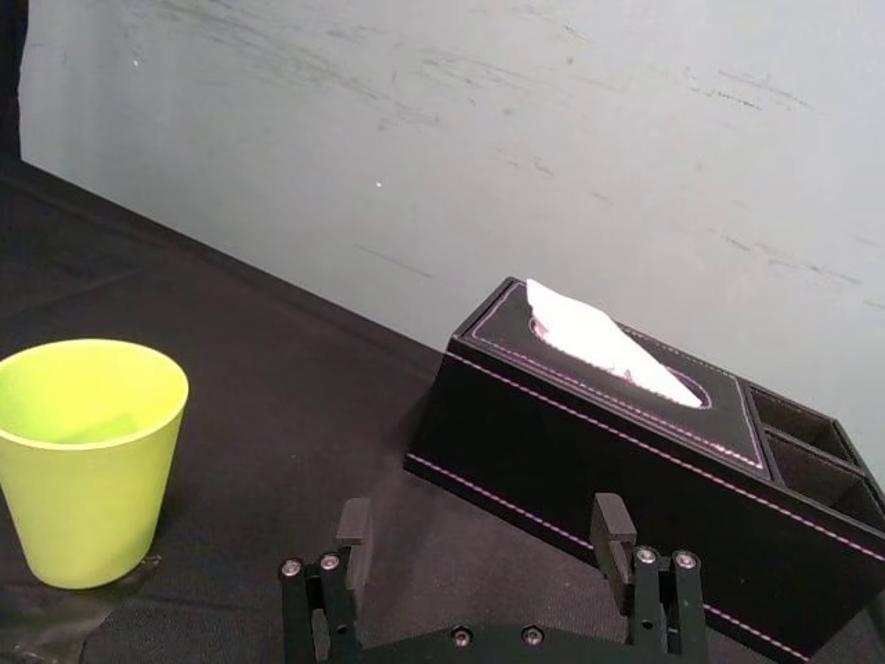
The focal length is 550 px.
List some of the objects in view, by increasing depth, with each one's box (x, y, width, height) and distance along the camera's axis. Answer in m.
- lime green cup: [0, 339, 188, 250], 0.226 m
- black leather tissue box: [405, 279, 480, 384], 0.256 m
- white tissue: [527, 279, 175, 129], 0.315 m

